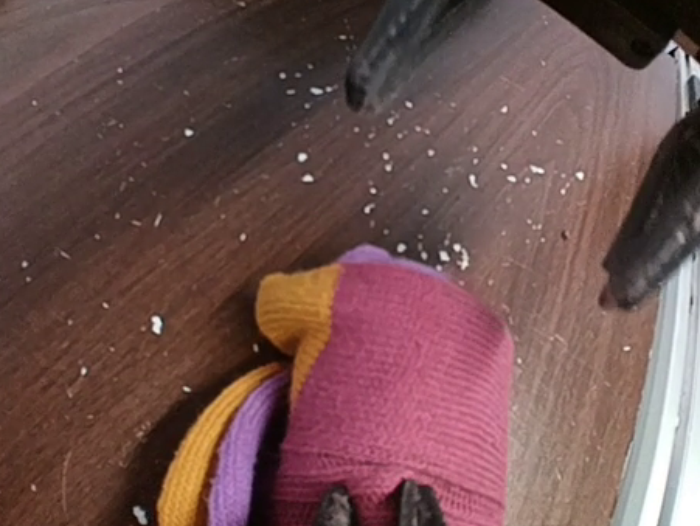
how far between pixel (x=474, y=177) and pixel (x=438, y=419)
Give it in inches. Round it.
5 in.

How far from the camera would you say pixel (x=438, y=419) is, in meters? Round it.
0.10 m.

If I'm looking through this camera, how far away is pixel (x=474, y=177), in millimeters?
215 mm.

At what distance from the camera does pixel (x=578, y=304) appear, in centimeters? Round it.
20 cm.

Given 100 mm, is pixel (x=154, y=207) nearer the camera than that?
No.

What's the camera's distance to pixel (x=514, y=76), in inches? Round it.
11 in.

